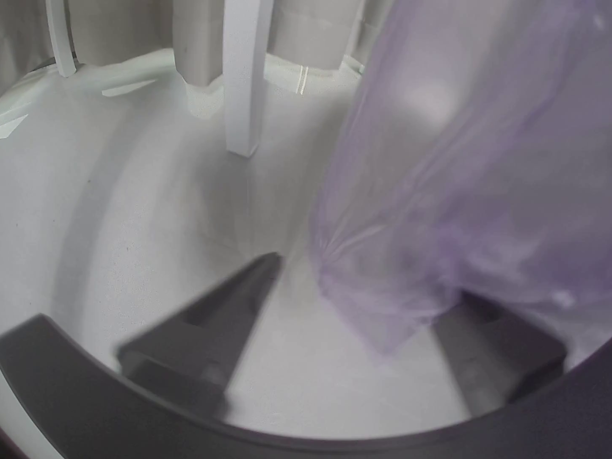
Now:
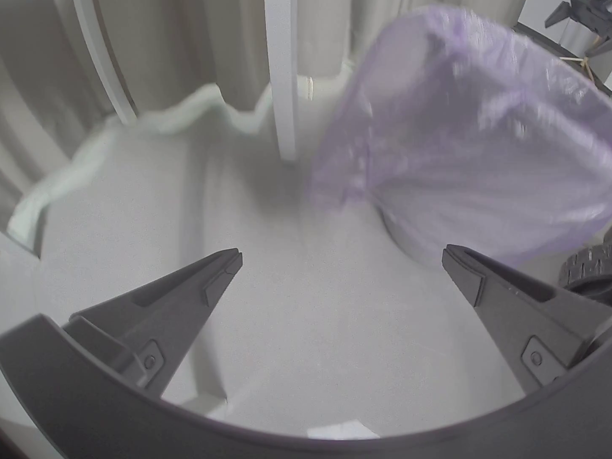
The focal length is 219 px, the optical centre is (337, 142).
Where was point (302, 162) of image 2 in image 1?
[256, 173]
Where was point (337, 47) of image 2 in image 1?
[342, 32]
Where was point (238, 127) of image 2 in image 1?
[186, 106]
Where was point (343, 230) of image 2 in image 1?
[298, 306]
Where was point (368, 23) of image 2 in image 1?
[386, 14]
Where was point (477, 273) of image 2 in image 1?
on the gripper
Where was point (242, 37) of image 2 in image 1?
out of view
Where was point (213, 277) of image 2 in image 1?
on the gripper
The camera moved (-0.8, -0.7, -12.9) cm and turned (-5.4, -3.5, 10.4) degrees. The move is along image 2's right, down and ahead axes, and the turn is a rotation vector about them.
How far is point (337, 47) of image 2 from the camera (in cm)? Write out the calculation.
In image 1: (342, 32)
Lens distortion: too large to triangulate
Depth ~ 44.3 cm
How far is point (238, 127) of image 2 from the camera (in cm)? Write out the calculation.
In image 1: (186, 106)
Lens distortion: too large to triangulate
Depth ~ 38.3 cm
